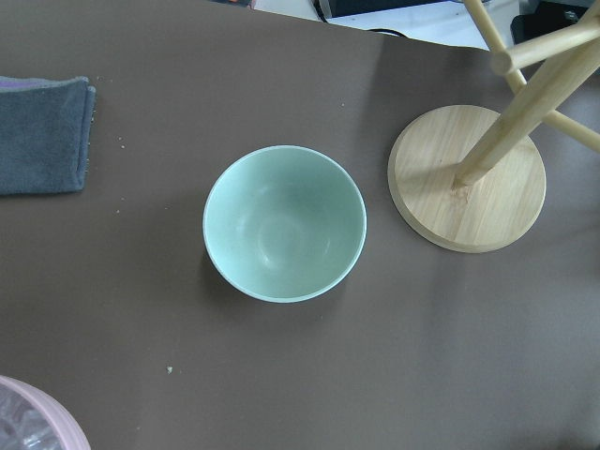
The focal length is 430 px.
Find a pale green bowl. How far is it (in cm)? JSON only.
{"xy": [286, 215], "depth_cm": 40.6}
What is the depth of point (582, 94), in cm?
45.2
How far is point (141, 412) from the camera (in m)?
0.369
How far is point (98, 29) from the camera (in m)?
0.476
